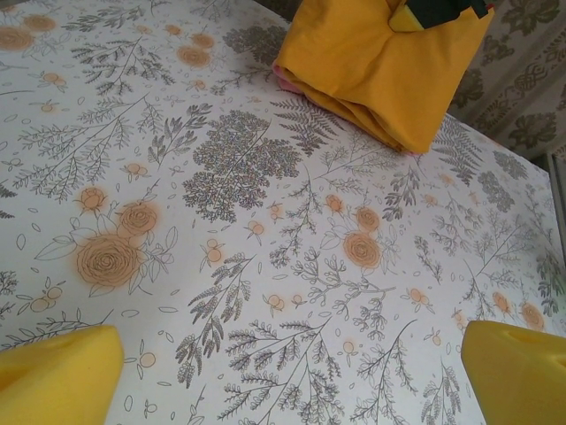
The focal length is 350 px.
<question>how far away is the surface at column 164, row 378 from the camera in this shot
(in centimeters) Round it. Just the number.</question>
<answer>22</answer>
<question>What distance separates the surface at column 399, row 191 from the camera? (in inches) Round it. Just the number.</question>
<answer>16</answer>
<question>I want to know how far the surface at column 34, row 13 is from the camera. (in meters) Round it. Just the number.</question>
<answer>0.37</answer>
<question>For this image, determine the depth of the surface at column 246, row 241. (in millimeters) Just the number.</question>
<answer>296</answer>
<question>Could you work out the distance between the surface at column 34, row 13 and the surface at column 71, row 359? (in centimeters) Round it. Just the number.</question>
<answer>44</answer>
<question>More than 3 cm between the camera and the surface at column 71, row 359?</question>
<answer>yes</answer>
